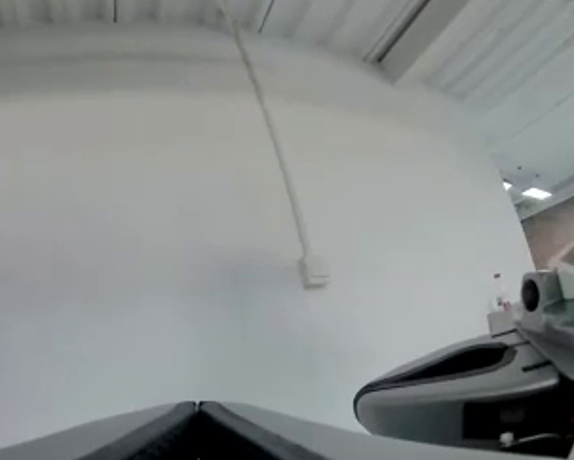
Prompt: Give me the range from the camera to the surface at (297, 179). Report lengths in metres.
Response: 0.907 m.

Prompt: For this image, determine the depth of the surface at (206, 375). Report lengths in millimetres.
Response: 566 mm.

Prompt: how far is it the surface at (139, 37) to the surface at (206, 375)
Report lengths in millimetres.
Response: 1206 mm.

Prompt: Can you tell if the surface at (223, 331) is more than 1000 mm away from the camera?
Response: No.

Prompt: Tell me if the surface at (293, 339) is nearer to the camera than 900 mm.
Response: Yes.

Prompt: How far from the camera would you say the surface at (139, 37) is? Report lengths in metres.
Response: 0.917 m.

